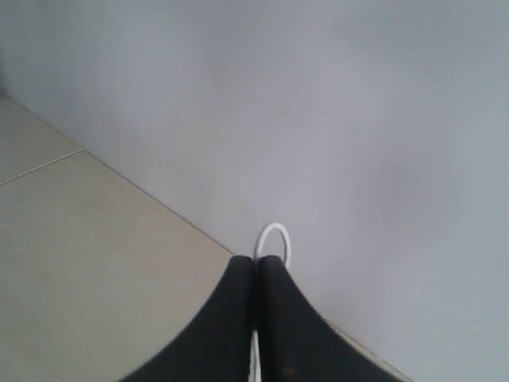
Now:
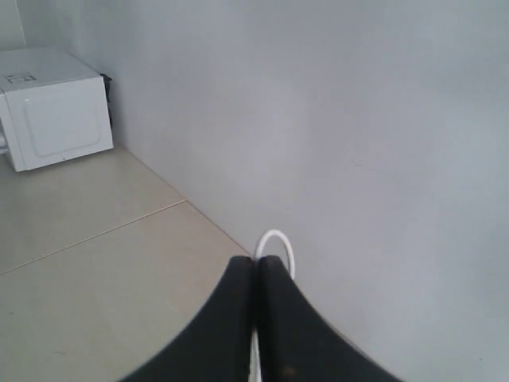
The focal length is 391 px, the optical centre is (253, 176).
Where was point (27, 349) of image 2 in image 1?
out of view
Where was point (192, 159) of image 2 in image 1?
[83, 104]
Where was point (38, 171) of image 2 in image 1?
out of view
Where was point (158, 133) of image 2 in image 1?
[39, 76]
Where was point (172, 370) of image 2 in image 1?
on the gripper
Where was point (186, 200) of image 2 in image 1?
[81, 151]
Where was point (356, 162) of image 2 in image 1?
[251, 99]
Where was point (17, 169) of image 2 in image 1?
out of view
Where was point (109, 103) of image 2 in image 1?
out of view
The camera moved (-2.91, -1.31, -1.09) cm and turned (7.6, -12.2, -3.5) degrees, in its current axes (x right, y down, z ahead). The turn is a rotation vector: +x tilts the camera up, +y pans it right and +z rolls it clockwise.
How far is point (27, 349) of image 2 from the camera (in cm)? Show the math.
Match in image 1: out of view, so can't triangulate
Depth ≈ 70.6 cm
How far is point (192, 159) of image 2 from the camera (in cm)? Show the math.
Match in image 1: (83, 104)
Lens distortion: small
Without the rotation = (83, 104) rotated by (-7.6, 12.2, 3.5) degrees = (180, 153)
Disparity in x = 180 − 192 = -12 px
Pixels from centre = 180 − 253 = -73 px
Depth = (focal length × move right − pixels from centre × move ahead) / disparity = (391 × (-2.91) − (-73) × (-1.09)) / (-12) = (-1137.81 − 79.57) / (-12) = -1217.38 / (-12) = 101.4 cm
